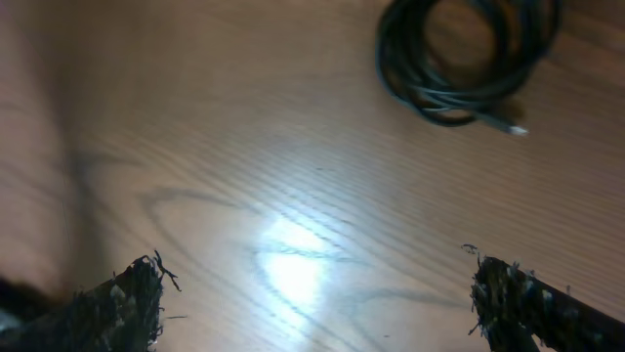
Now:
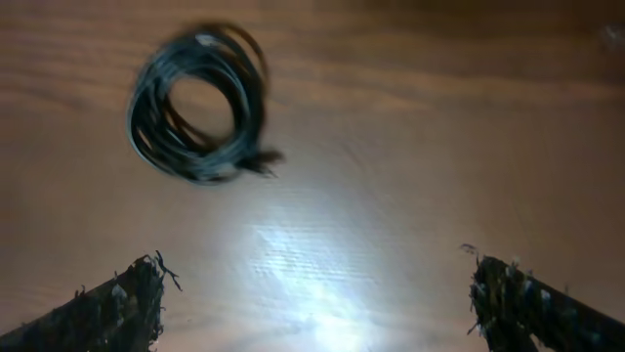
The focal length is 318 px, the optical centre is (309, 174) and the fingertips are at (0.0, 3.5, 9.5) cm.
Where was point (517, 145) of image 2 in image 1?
out of view
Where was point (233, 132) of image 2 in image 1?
[484, 76]
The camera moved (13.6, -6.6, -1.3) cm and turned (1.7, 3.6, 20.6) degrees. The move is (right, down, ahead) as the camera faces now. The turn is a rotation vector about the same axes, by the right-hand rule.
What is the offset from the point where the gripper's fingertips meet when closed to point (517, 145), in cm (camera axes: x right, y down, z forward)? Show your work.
Same point in image 1: out of view, so can't triangulate
Depth by eye ~ 22.1 cm
Right of the camera = (x - centre x) * depth / focal length = (517 - 309) * 22.1 / 318 = 14.5 cm
Down from the camera = (y - centre y) * depth / focal length = (145 - 174) * 22.1 / 318 = -2.0 cm
Offset = (right, down, depth) - fingertips = (14.5, -2.0, 22.1) - (0.0, 3.5, 9.5) = (14.5, -5.5, 12.6) cm
Is that point where the fingertips would close? no
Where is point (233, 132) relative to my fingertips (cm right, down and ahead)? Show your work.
Same point in image 1: (484, 76)
Lens distortion: small
Without the rotation = (484, 76) rotated by (-1.7, -3.6, -20.6) degrees = (416, 39)
Shift in x = 416 - 233 = 183 px
Pixels from centre = 416 - 309 = 107 px
Depth = (focal length * move right - pixels from centre * move ahead) / shift = (318 * 13.6 - 107 * (-1.3)) / 183 = (4324.8 - (-139.1)) / 183 = 4463.9 / 183 = 24.4 cm
Right of the camera = (x - centre x) * depth / focal length = (233 - 309) * 24.4 / 318 = -5.8 cm
Down from the camera = (y - centre y) * depth / focal length = (132 - 174) * 24.4 / 318 = -3.2 cm
Offset = (right, down, depth) - fingertips = (-5.8, -3.2, 24.4) - (0.0, 3.5, 9.5) = (-5.8, -6.7, 14.9) cm
Is that point where the fingertips would close? no
